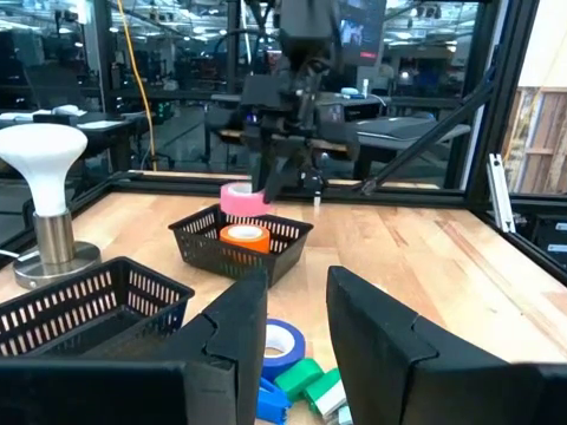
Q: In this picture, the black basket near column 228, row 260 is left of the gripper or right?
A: Left, judging by the image.
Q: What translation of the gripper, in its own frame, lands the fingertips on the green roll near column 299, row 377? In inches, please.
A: You'd move 0.8 inches to the right, 6.5 inches down and 5.6 inches forward.
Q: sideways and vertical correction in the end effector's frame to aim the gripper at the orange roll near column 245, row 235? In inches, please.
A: The sideways and vertical offset from the gripper's axis to the orange roll near column 245, row 235 is 1.2 inches to the left and 5.3 inches down.
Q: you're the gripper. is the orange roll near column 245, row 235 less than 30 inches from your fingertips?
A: Yes.
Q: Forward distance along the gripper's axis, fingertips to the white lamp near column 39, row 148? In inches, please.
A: Estimated 11.8 inches.
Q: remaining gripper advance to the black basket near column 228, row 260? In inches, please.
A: About 12.9 inches, forward only.
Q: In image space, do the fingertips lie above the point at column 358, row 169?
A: No.
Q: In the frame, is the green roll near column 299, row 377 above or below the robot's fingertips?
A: The green roll near column 299, row 377 appears below the robot's fingertips in the frame.
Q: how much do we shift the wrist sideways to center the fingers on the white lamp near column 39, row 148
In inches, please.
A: 9.5 inches to the left or so.
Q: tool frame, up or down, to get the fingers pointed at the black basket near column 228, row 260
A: To aim directly at the black basket near column 228, row 260, the end effector must shift, in its own frame, down.
